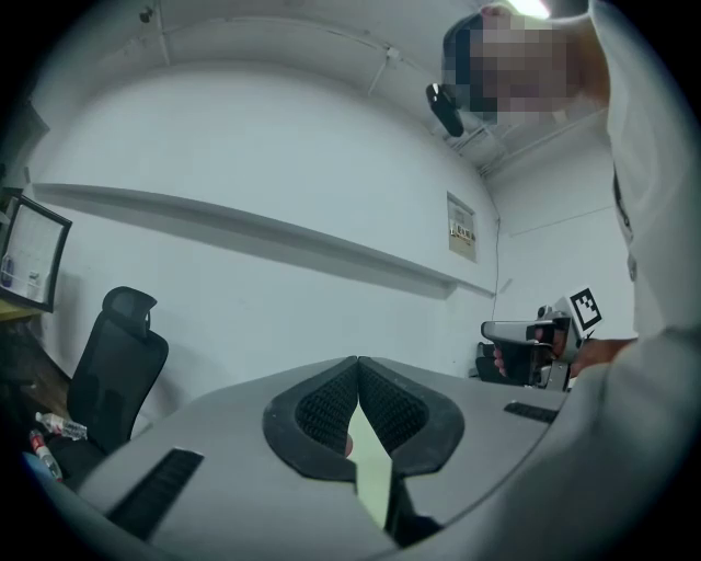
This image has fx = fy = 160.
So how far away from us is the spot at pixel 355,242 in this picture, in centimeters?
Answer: 82.7 centimeters.
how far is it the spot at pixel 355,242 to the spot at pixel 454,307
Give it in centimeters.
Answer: 94.3 centimeters.
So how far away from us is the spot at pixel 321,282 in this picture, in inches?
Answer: 35.3 inches.
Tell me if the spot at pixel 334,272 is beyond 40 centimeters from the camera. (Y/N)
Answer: Y.
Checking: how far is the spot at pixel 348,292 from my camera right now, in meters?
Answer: 0.944 meters.
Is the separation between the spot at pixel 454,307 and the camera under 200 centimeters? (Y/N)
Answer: Y.
